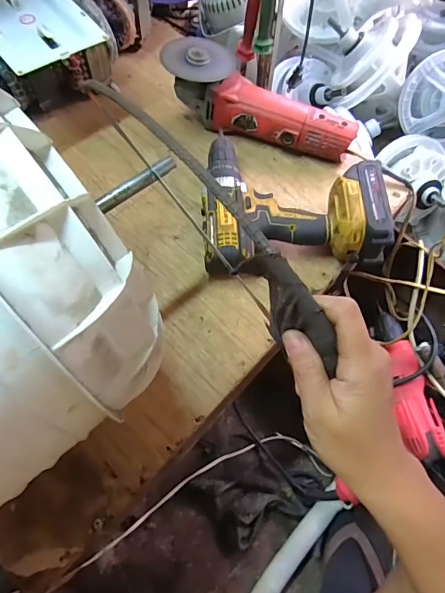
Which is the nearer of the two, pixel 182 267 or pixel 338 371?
pixel 338 371

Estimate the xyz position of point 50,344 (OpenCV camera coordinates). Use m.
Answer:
(-0.092, 0.026, 0.225)

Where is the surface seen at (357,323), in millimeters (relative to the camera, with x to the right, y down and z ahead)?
(81, 16, 252)

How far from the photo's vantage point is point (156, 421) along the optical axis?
0.444 meters

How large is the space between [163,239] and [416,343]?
0.404 metres

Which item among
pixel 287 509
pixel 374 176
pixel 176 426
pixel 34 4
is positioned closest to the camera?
pixel 176 426

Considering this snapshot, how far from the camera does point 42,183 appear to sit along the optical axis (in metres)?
0.225

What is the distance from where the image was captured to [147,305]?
0.307 metres

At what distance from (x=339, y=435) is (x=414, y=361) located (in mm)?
421

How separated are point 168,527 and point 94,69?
727mm

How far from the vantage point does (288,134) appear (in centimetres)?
56.9

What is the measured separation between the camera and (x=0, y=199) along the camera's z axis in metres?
0.211

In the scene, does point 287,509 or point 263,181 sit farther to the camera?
point 287,509

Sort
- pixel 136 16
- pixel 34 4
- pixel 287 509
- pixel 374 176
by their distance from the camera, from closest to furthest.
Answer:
pixel 374 176 < pixel 34 4 < pixel 136 16 < pixel 287 509

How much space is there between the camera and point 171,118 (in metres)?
0.631

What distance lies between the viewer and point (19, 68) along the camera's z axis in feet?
1.620

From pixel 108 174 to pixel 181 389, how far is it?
1.039 ft

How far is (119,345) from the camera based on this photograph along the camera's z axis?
0.272m

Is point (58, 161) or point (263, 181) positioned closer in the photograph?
point (58, 161)

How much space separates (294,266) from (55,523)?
0.378m

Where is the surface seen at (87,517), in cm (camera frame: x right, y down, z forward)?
(-13.0, 21.2, 40.7)

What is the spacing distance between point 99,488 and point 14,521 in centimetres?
8.0

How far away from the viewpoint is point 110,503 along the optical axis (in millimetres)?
414
